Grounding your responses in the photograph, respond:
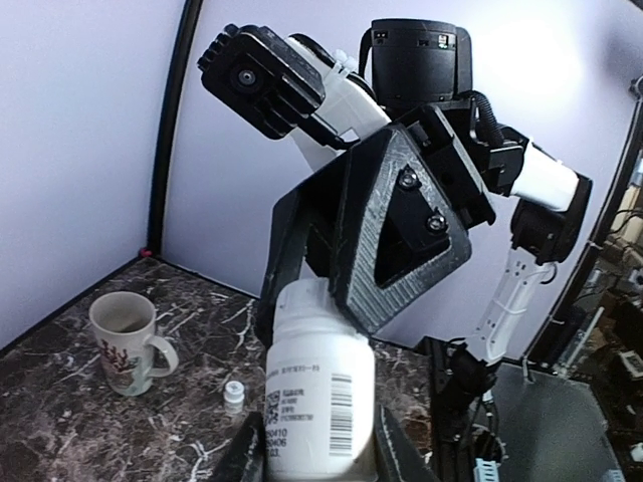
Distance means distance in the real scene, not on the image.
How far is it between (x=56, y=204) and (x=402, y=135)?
0.61 meters

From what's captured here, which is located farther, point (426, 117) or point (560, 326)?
point (560, 326)

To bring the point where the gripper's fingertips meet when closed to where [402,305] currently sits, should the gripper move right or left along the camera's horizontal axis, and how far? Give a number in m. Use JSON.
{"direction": "right", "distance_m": 0.026}

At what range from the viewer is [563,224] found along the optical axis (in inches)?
14.57

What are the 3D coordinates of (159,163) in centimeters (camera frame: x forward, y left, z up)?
(75.9, 36.9, 19.1)

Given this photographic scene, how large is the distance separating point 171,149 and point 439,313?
0.75m

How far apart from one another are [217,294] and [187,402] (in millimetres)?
301

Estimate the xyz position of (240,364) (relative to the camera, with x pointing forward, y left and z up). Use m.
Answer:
(0.567, 0.126, -0.211)

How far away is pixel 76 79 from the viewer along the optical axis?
0.44 m

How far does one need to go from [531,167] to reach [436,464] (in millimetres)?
457

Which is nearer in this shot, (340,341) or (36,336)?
(340,341)

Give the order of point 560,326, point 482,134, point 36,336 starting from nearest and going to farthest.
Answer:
point 482,134 < point 36,336 < point 560,326

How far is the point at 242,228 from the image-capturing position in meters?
0.80

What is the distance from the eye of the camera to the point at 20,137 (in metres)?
0.37

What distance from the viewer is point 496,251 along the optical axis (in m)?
0.69

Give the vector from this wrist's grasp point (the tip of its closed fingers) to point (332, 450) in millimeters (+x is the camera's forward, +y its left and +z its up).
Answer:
(-22, -2, 6)

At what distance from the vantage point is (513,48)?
521mm

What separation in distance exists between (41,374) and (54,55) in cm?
49.5

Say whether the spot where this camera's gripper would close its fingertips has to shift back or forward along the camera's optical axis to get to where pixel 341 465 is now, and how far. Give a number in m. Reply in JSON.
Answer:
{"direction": "back", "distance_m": 0.024}

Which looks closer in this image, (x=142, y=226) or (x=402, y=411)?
(x=402, y=411)

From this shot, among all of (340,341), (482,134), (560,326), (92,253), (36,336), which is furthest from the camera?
(560,326)

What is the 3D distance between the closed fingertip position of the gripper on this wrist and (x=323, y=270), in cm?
8.3

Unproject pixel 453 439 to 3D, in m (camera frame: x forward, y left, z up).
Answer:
(0.496, -0.243, -0.339)

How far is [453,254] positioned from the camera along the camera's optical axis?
12.8 centimetres

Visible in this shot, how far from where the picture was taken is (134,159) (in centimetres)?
67.8

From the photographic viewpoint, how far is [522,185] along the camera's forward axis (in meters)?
0.28

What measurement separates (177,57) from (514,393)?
42.36 inches
